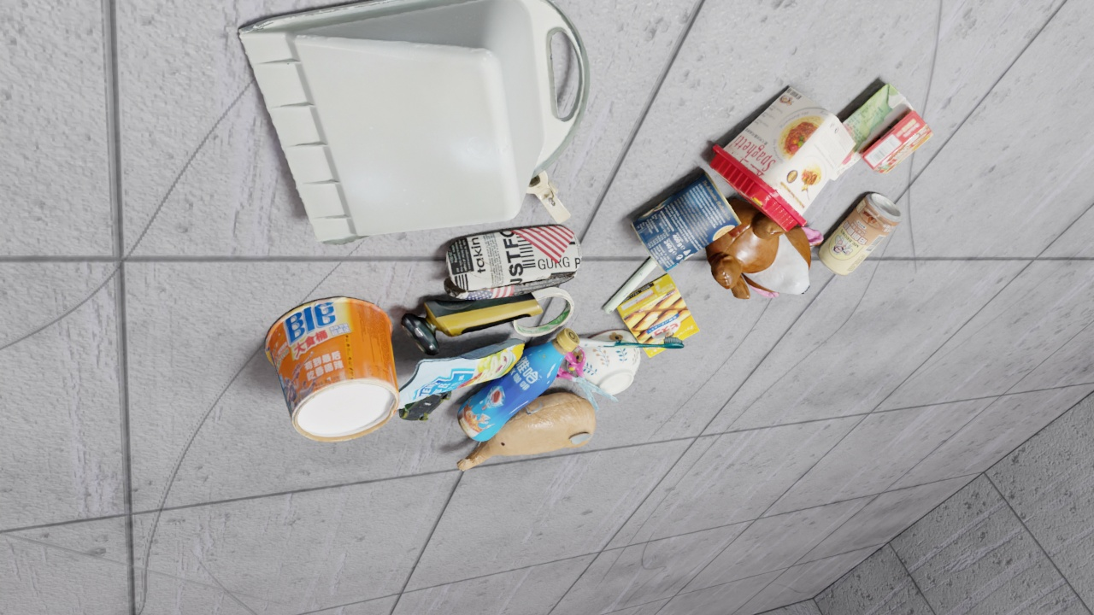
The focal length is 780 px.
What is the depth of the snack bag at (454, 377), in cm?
100.5
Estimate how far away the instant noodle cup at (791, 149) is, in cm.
89.8
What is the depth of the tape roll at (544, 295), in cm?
104.2
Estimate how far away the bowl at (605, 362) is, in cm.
116.9
